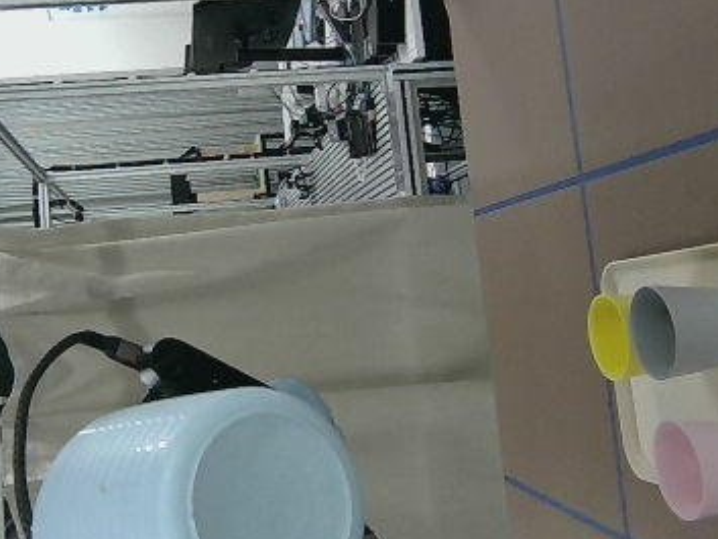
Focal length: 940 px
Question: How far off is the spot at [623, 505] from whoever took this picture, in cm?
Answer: 107.8 centimeters

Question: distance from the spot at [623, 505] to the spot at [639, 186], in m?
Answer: 0.357 meters

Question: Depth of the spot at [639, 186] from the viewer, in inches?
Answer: 37.8 inches

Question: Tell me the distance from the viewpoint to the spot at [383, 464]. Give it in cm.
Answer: 200.4 centimeters

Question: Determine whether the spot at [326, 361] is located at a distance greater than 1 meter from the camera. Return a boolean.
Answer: true

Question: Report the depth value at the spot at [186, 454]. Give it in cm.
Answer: 26.5 centimeters

